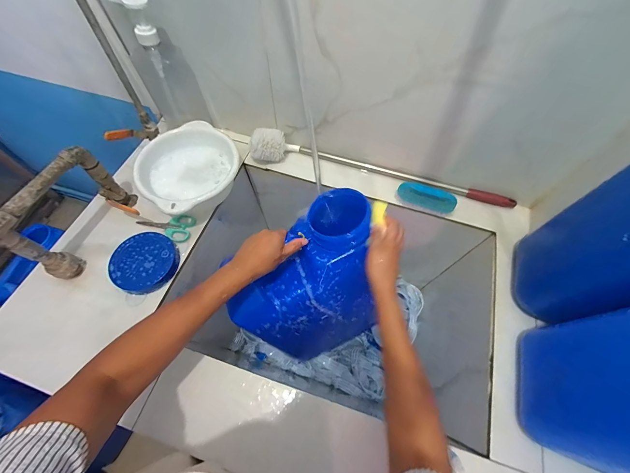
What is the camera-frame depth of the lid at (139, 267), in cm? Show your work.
Edge pixels: (108, 263), (179, 263)
True span across the line of sight ≈ 13.8 cm
Apparent span = 179 - 108 = 71 px
Focal length ≈ 280 px
Distance from the camera = focal length × true span / apparent span = 280 × 13.8 / 71 = 54.4 cm
